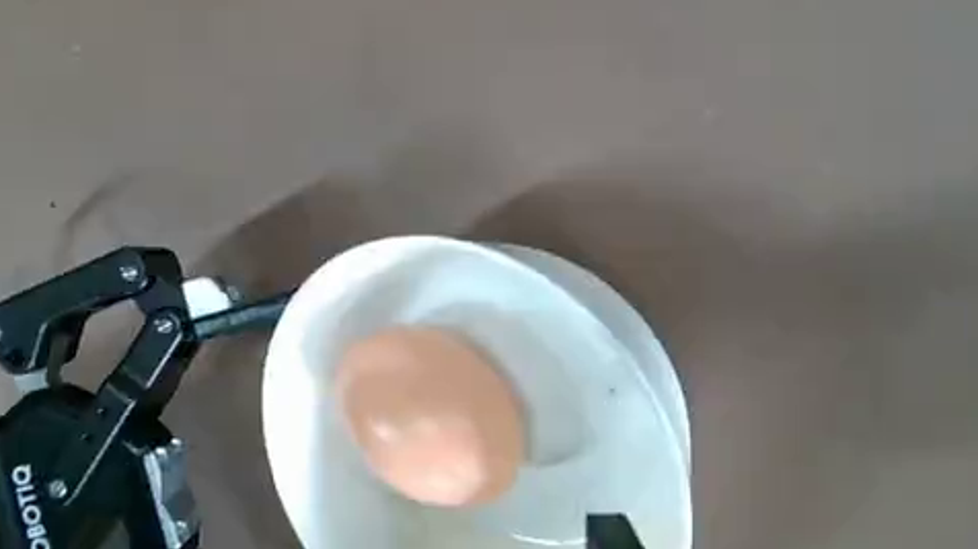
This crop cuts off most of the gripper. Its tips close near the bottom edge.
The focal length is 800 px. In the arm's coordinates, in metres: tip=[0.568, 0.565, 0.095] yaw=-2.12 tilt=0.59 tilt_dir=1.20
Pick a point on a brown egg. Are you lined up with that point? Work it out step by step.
Brown egg: pixel (430, 406)
Spot straight below the gripper: (476, 435)
Error right in the picture ~ -0.011 m
Error up in the picture ~ 0.006 m
Picture right, in the arm's axes = (cos(yaw), sin(yaw)) = (cos(-2.12), sin(-2.12)) = (-0.522, -0.853)
Picture up, in the arm's axes = (-sin(yaw), cos(yaw)) = (0.853, -0.522)
Move = error right * picture right + error up * picture up = -0.011 * (-0.522, -0.853) + 0.006 * (0.853, -0.522) = (0.011, 0.006) m
New position = tip + move = (0.568, 0.565) + (0.011, 0.006) = (0.579, 0.571) m
Distance to move = sqrt(0.011**2 + 0.006**2) = 0.013 m
Lined up (within 0.02 m)? 0.013 < 0.02, so yes
